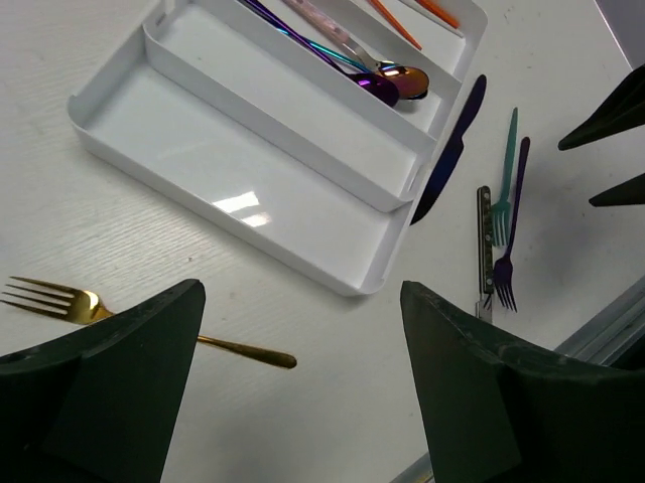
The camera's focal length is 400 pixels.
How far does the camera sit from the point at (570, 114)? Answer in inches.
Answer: 19.8 in.
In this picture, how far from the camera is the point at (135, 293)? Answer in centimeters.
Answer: 30.0 cm.
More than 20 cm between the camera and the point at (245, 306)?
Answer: Yes.
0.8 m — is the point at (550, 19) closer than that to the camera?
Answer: Yes.
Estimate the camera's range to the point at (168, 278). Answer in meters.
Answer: 0.310 m.
